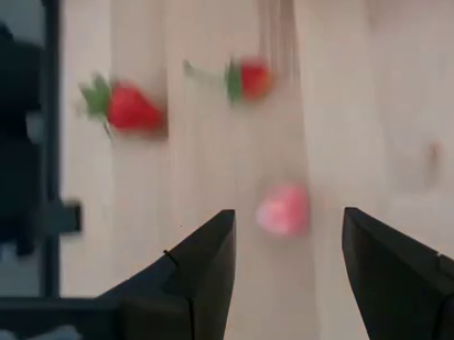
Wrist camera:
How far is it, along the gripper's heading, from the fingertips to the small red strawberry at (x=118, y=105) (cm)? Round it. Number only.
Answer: 13
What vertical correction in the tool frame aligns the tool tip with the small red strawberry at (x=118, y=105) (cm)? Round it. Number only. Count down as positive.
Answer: -1
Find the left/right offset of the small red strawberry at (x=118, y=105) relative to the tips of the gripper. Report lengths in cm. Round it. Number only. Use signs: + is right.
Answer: -10
